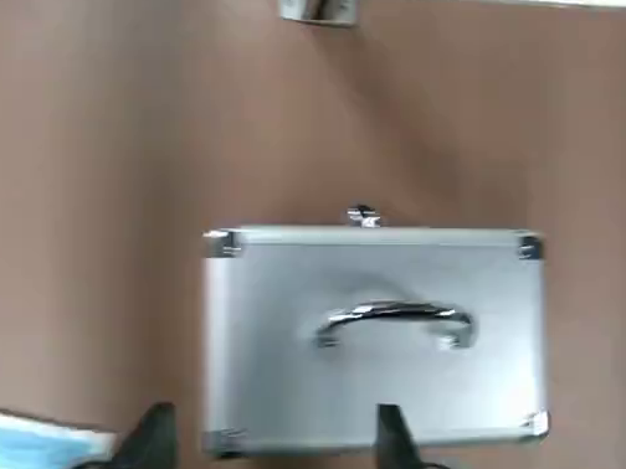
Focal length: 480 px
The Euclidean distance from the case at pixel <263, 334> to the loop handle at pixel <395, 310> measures 0.090 meters.
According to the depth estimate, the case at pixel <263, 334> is 0.319 meters from the camera.
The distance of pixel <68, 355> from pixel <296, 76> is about 0.355 meters.
